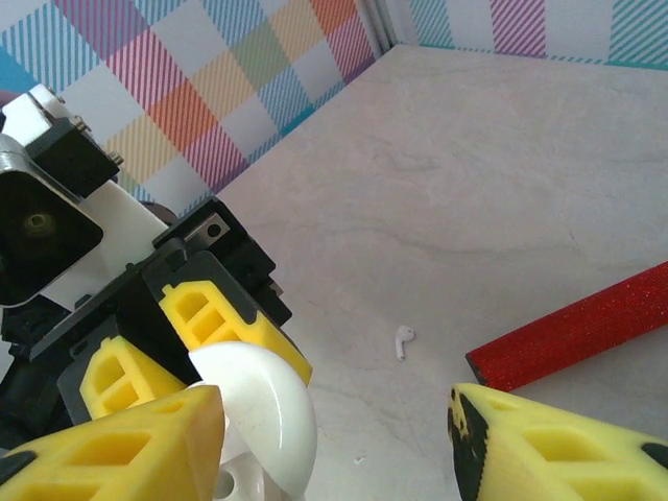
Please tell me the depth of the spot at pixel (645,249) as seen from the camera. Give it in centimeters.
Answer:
35.0 cm
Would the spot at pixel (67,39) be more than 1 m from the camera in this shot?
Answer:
no
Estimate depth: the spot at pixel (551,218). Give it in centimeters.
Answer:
40.8 cm
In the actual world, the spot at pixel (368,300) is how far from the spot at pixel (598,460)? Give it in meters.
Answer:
0.378 m
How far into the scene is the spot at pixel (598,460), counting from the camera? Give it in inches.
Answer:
2.5 in
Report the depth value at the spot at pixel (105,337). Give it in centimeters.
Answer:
14.5 cm
